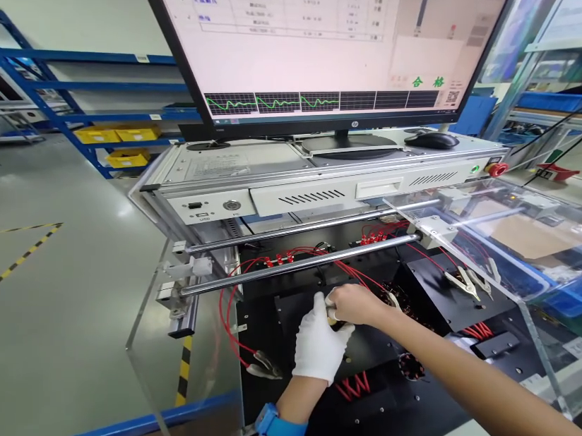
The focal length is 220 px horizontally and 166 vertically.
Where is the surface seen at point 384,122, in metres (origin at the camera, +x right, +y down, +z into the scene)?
(0.190, -0.257, 0.425)

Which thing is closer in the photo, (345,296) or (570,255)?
(345,296)

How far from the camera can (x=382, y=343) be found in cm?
37.7

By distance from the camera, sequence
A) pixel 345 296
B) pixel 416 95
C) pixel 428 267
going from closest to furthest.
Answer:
1. pixel 345 296
2. pixel 416 95
3. pixel 428 267

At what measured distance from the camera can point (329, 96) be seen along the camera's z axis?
367mm

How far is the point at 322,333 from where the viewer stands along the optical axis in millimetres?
329

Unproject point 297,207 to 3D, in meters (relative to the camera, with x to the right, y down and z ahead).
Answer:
(0.014, -0.022, 0.372)

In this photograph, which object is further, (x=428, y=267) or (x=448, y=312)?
(x=428, y=267)

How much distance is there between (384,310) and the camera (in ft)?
0.98

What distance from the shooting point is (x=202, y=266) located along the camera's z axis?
321 millimetres

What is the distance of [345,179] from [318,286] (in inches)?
15.83

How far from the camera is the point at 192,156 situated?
18.04 inches

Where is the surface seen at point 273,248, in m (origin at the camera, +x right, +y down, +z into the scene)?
(-0.050, 0.135, 0.772)

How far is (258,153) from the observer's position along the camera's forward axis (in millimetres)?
453

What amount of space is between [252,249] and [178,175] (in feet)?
1.49

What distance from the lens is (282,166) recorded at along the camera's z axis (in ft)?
1.22

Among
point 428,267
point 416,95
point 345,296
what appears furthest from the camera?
point 428,267

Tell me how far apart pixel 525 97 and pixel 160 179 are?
117.0cm

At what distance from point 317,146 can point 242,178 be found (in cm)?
19.3

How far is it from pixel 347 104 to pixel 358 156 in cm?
11.5

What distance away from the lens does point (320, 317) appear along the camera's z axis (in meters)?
0.35

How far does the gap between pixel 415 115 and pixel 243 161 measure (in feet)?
1.17

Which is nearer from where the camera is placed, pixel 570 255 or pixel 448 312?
pixel 448 312
